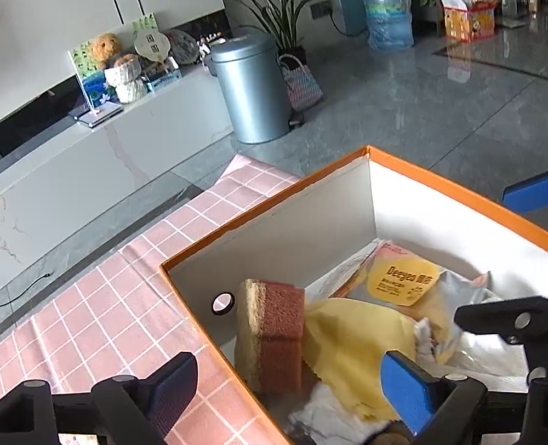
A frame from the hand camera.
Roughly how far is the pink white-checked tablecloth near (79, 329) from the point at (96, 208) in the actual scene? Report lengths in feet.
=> 3.7 ft
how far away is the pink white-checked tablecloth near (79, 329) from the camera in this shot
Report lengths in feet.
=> 1.4 ft
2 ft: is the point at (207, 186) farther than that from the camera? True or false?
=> True
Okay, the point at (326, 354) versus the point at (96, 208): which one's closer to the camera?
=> The point at (326, 354)
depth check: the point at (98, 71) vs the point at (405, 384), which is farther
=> The point at (98, 71)
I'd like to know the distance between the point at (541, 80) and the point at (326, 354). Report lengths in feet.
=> 6.7 ft
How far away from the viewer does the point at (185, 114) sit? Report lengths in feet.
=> 5.1 ft
